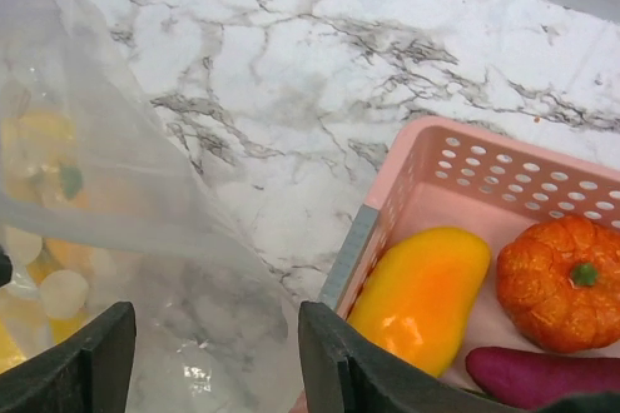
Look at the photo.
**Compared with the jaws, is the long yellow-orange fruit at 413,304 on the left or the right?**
right

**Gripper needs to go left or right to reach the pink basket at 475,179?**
right

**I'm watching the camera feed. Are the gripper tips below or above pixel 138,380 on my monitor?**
above

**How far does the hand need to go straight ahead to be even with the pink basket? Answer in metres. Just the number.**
0.154

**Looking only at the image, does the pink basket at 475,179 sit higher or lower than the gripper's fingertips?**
higher

